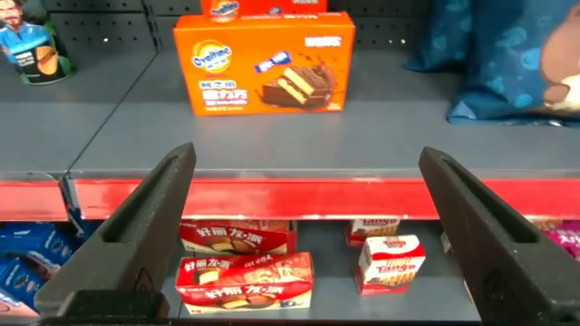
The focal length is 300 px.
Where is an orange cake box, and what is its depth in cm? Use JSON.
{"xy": [266, 62], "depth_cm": 31.8}
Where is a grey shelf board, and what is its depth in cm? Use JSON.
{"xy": [363, 141], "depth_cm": 31.8}
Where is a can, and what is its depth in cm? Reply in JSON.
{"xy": [31, 42], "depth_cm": 36.6}
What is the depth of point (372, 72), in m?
0.45
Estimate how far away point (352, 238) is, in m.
0.68
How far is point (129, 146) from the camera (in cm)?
30.8
